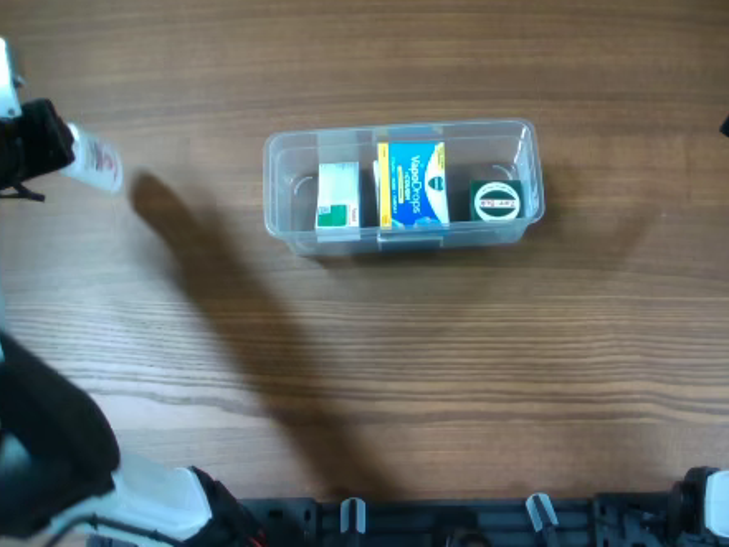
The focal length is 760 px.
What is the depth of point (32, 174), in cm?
72.1
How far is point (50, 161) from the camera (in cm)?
71.8
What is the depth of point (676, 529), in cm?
72.4
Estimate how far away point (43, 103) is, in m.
0.71
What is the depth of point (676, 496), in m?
0.72
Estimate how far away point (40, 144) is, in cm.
71.5
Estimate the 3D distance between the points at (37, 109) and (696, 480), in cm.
71.2
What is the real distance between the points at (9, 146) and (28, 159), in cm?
3.6
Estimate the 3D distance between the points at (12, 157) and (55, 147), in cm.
5.1
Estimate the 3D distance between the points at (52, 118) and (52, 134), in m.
0.02
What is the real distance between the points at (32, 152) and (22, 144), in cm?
1.8
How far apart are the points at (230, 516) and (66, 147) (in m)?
0.38
